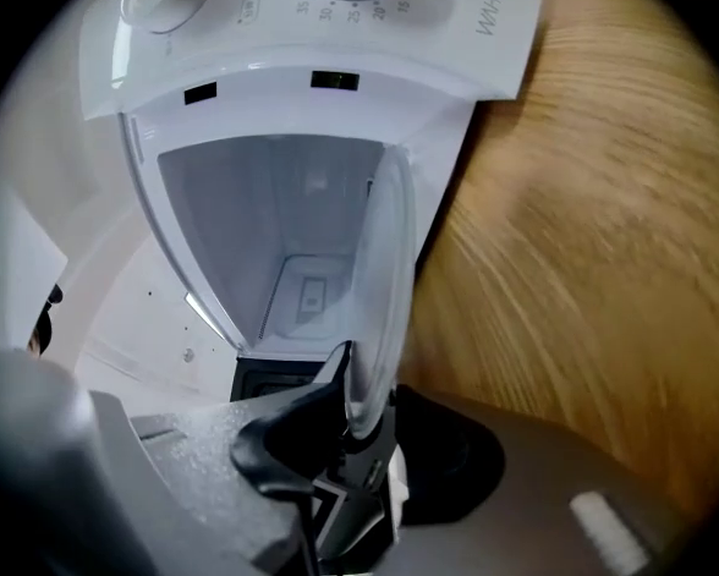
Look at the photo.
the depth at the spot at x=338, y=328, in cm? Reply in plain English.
The spot at x=338, y=328 is at a depth of 34.0 cm.
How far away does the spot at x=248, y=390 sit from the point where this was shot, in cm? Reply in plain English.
From the lens, the spot at x=248, y=390 is about 25.0 cm away.
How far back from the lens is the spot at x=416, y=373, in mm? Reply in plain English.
The camera is separated from the spot at x=416, y=373 by 168 mm.
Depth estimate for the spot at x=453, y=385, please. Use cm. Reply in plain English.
Looking through the camera, the spot at x=453, y=385 is about 11.0 cm away.
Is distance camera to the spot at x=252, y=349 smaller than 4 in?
Nope.
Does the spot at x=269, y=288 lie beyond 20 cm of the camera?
Yep.
